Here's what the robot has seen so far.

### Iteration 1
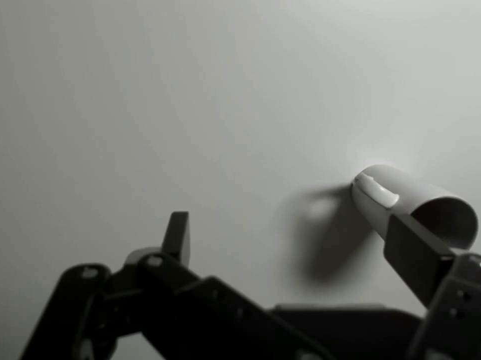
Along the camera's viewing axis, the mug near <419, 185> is 38.8 centimetres out.

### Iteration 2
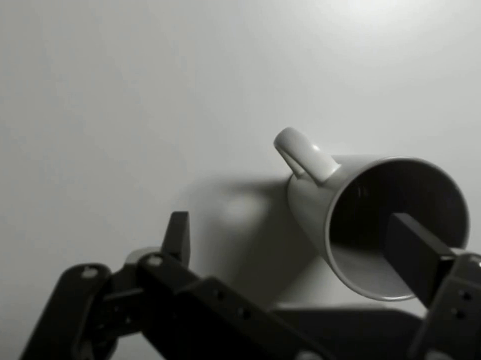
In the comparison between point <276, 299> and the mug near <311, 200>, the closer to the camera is the mug near <311, 200>.
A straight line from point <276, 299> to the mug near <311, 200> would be 14.3 centimetres long.
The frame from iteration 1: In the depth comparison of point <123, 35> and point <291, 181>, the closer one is point <123, 35>.

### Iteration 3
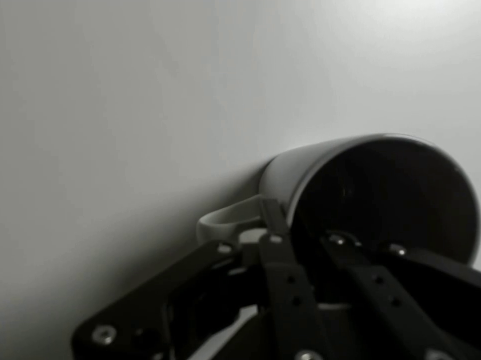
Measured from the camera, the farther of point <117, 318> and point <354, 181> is point <354, 181>.

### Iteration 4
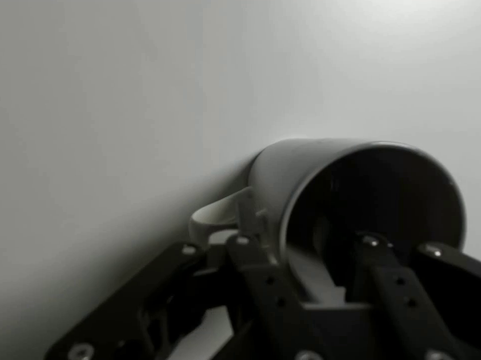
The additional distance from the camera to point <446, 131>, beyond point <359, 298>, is 17.0 centimetres.
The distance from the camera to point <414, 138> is 28.2 centimetres.
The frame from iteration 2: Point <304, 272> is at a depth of 33.6 centimetres.
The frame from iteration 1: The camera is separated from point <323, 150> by 45.4 centimetres.
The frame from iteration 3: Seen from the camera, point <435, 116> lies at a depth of 27.7 centimetres.
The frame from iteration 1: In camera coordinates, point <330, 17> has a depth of 40.1 centimetres.
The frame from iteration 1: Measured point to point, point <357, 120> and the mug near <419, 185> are 10.6 centimetres apart.
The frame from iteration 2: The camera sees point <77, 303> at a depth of 9.3 centimetres.
